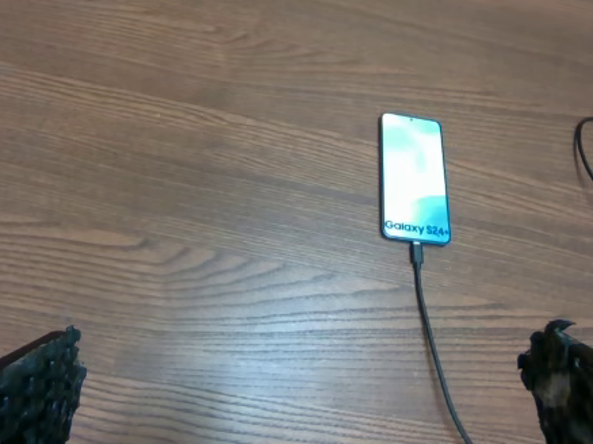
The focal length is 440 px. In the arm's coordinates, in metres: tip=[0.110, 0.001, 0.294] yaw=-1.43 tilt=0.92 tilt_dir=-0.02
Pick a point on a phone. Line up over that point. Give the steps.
Phone: at (414, 199)
Going straight down, the gripper lands at: (213, 395)
Error right in the image ≈ 0.199 m
Error up in the image ≈ 0.196 m
Image right, in the arm's axes = (cos(yaw), sin(yaw)) = (cos(-1.43), sin(-1.43)) = (0.140, -0.990)
Image up, in the arm's axes = (-sin(yaw), cos(yaw)) = (0.990, 0.140)
Move = error right · image right + error up · image up = 0.199 · (0.140, -0.990) + 0.196 · (0.990, 0.140) = (0.222, -0.170) m
New position = tip + move = (0.110, 0.001) + (0.222, -0.170) = (0.332, -0.169) m
Distance to move = √(0.222² + (-0.170)²) = 0.280 m
Lined up before moving (within 0.02 m)? 0.280 ≥ 0.02, so no
